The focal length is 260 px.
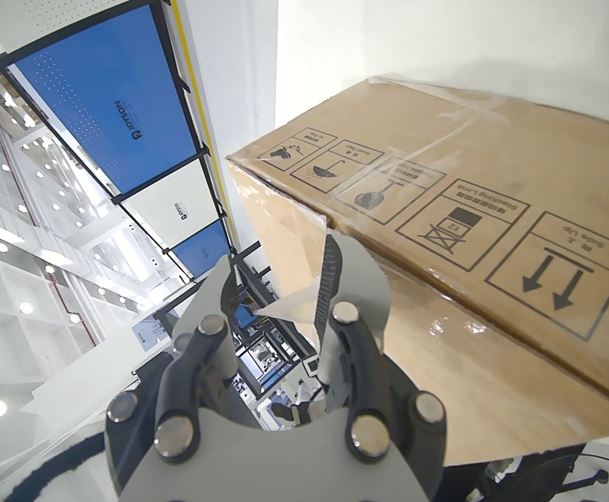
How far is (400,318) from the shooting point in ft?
0.47

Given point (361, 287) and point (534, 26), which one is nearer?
point (361, 287)

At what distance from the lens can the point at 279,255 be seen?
0.780 feet

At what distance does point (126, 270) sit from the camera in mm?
5342

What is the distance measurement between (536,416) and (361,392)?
0.331 ft

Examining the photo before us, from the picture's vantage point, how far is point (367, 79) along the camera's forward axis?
0.23m

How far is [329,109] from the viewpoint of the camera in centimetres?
20.5

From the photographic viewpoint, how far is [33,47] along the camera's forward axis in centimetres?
130.4

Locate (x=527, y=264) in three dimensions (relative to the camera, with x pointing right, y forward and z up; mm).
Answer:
(90, 107, -6)

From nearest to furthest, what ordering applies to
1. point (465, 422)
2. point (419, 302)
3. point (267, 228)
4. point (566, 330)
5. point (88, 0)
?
point (566, 330)
point (419, 302)
point (465, 422)
point (267, 228)
point (88, 0)

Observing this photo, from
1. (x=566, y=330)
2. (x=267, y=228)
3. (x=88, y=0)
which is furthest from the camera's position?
(x=88, y=0)

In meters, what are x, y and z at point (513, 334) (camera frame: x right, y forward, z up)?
(0.077, 0.098, -0.031)

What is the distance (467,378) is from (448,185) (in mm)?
97

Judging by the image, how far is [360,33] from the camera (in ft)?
0.71

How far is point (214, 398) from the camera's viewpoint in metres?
0.07

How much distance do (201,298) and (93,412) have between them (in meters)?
4.10

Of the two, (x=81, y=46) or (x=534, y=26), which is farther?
(x=81, y=46)

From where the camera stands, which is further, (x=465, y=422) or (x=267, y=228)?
(x=267, y=228)

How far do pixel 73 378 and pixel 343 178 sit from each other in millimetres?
4287

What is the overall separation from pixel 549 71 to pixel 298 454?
22.8 centimetres

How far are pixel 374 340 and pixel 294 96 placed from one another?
1.140 feet

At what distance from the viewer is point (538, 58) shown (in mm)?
146

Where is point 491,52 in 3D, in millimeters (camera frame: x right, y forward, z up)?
(121, 162, 127)
